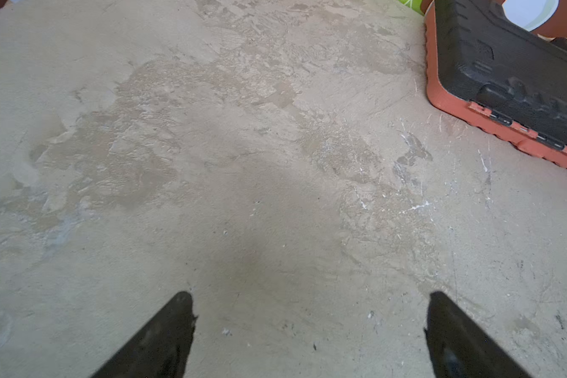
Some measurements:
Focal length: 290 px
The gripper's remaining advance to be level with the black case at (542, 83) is 24.2 cm.
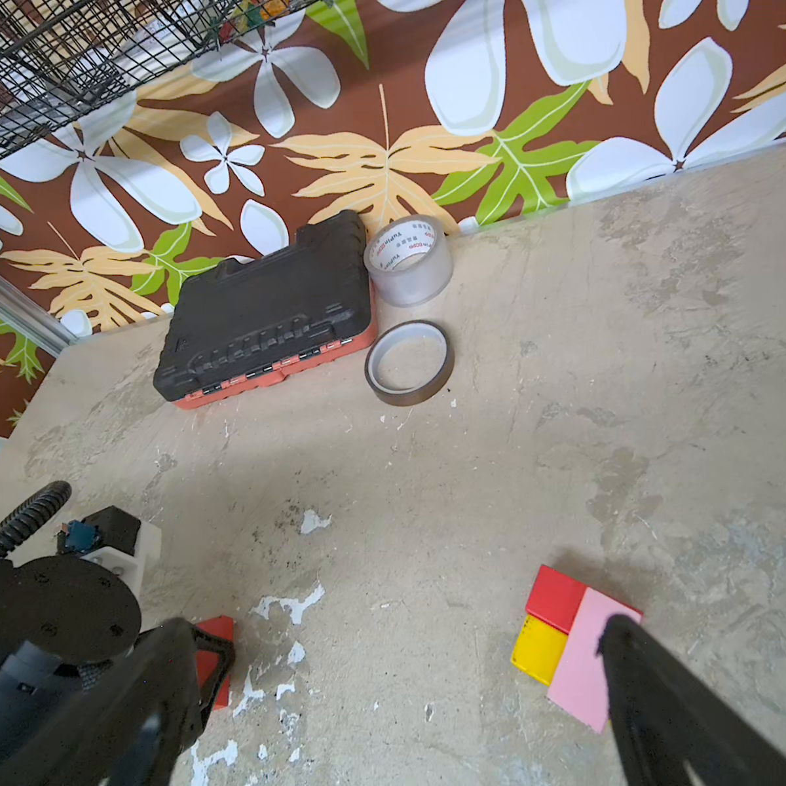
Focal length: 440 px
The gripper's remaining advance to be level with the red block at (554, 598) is 12.7 cm.
